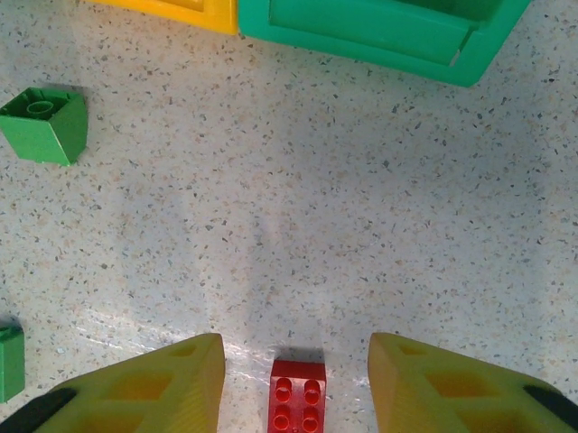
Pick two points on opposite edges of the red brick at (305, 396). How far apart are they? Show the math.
Real span ≈ 3.1 cm
Opposite edges: (270, 395), (325, 398)
Span in the image = √((325 - 270)² + (398 - 395)²) = 55 px
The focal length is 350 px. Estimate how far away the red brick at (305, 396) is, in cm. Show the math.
Distance = focal length · real span / span in the image = 350 · 3.1 / 55 = 19.7 cm
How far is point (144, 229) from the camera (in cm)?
21.4
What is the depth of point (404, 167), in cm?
20.4
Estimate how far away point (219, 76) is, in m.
0.206
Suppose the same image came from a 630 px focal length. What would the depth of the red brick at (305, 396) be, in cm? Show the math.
Distance = focal length · real span / span in the image = 630 · 3.1 / 55 = 35.5 cm
